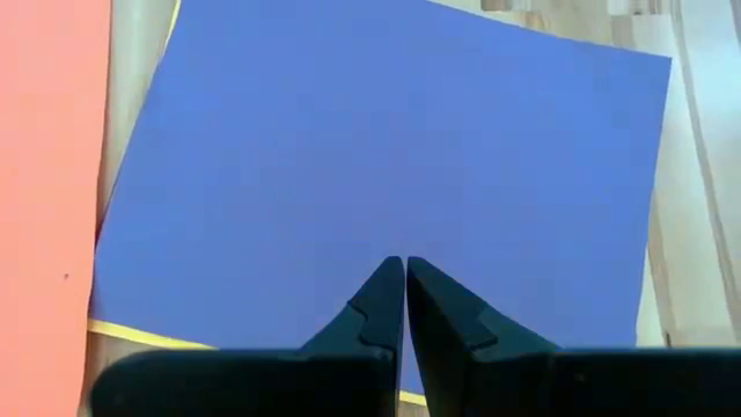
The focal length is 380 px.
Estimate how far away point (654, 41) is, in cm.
24.8
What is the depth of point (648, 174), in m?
0.23
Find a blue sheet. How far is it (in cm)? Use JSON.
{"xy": [364, 132], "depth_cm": 22.5}
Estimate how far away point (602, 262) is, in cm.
22.2
